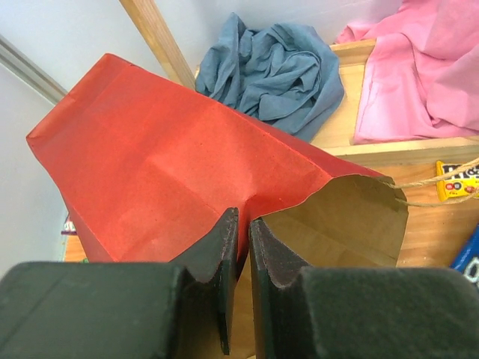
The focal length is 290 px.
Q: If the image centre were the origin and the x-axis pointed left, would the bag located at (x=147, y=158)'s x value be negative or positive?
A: Positive.
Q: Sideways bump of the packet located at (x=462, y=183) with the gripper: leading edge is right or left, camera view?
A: Right.
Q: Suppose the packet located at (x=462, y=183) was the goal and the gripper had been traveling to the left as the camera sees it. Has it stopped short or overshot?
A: Overshot.
